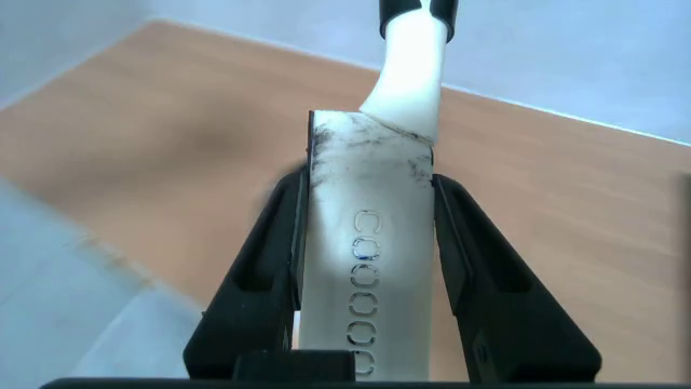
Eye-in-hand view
the spot at pixel (62, 119) depth estimate ... 31 inches
the spot at pixel (167, 31) depth estimate ... 35 inches
the spot at pixel (680, 220) depth estimate ... 18 inches
the spot at pixel (656, 258) depth estimate ... 17 inches
